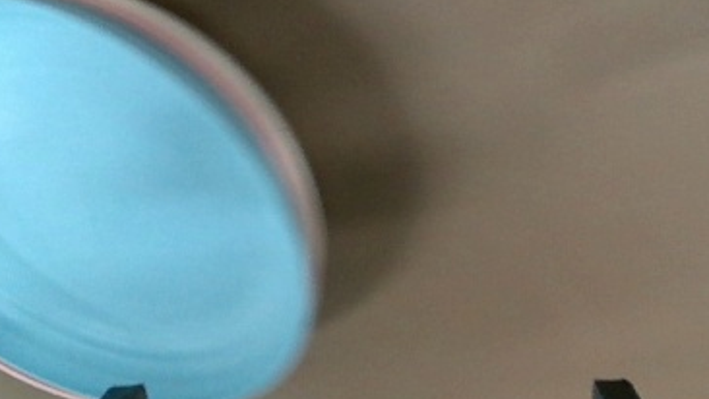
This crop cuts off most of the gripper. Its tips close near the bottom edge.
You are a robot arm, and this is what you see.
the light blue plate at (53, 206) left/right of gripper ... Left
gripper-frame vertical shift to the pink plate at (262, 113) ... 2.0in up
the light blue plate at (53, 206) forward offset from fingertips along the gripper's axis ... 5.6in
the pink plate at (262, 113) left/right of gripper ... Left
forward distance from the gripper tips along the gripper's axis to the pink plate at (262, 113) ... 4.0in
